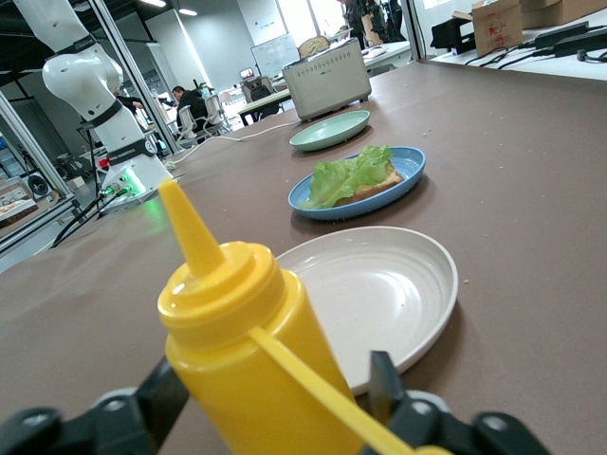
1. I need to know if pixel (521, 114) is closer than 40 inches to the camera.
Yes.
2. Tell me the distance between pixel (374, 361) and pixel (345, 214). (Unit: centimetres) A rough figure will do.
31 centimetres.
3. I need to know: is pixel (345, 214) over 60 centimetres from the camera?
No.
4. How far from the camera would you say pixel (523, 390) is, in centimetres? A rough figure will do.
20 centimetres.
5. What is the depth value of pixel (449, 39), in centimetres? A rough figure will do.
129 centimetres.
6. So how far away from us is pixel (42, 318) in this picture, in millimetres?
530 millimetres.
